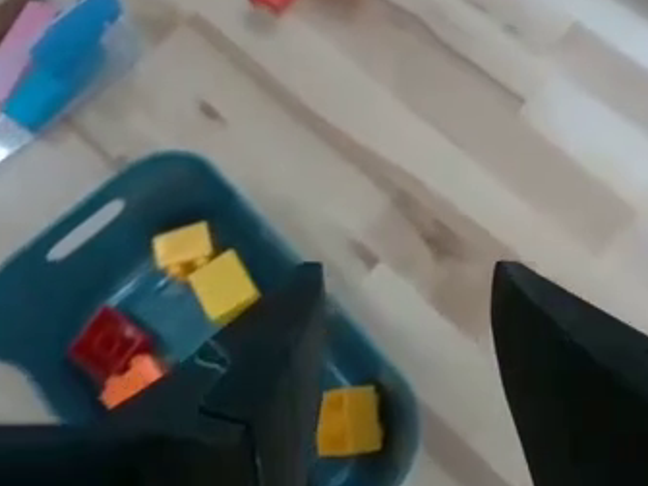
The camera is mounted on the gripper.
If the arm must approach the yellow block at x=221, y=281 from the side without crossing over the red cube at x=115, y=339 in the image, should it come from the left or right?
right

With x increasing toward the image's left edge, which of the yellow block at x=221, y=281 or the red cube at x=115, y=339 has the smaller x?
the yellow block

